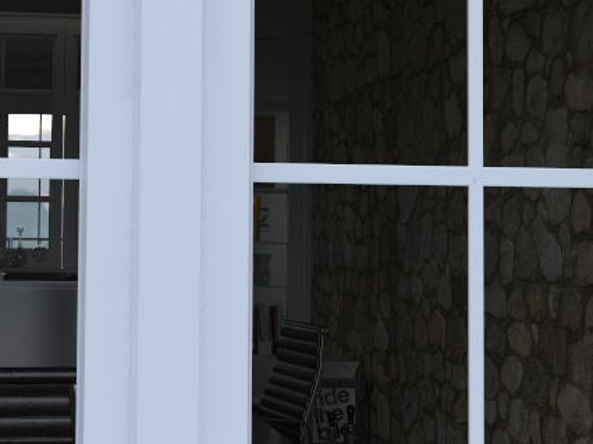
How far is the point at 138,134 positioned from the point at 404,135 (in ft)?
13.5

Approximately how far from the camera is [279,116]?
8266 millimetres

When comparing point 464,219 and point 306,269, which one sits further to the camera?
point 306,269

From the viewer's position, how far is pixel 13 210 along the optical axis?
717cm

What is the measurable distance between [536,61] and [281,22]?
3.30m

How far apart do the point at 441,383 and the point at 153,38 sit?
3720 millimetres

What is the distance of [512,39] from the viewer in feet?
13.9

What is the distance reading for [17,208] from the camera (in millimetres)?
7172

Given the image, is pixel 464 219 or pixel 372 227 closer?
pixel 464 219

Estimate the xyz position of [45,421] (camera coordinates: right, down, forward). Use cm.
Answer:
(-62, 49, 302)

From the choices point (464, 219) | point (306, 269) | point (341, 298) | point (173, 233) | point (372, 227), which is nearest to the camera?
point (173, 233)

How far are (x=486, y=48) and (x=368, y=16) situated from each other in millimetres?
1626

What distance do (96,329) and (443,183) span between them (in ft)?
1.45

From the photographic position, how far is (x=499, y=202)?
4.35 m

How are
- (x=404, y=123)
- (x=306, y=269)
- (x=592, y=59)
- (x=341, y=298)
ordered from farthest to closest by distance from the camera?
(x=306, y=269)
(x=341, y=298)
(x=404, y=123)
(x=592, y=59)

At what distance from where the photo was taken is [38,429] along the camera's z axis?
302 centimetres

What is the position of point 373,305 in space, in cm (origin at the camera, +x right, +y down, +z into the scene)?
(36, 39, 585)

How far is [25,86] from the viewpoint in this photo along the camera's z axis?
720 centimetres

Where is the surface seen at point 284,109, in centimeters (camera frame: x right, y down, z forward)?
(-7, -65, 715)

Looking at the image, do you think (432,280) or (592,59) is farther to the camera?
(432,280)

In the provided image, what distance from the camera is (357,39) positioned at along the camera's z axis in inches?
245

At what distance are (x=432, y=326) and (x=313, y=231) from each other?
7.12 ft

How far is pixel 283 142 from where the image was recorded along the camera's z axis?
26.6 feet
